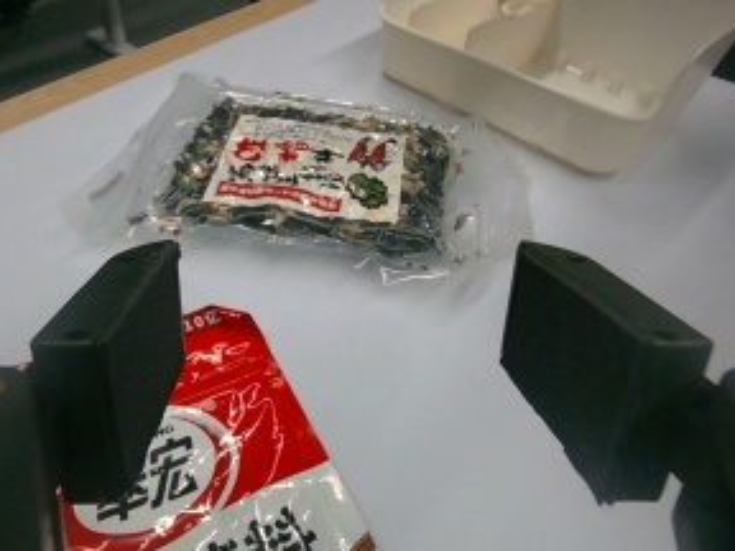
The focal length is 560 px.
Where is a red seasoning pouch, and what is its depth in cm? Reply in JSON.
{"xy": [233, 534], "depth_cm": 22.2}
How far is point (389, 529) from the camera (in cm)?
23.0
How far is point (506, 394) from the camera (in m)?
0.28
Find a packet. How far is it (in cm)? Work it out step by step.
Position in the image: (381, 184)
Edge pixels: (136, 150), (527, 215)
Size in pixels = √((527 − 136)² + (215 − 150)²) = 396 px
Actual size ≈ 25.5 cm
Depth = focal length × actual size ÷ size in pixels = 560 × 25.5 ÷ 396 = 36.1 cm
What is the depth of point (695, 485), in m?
0.07
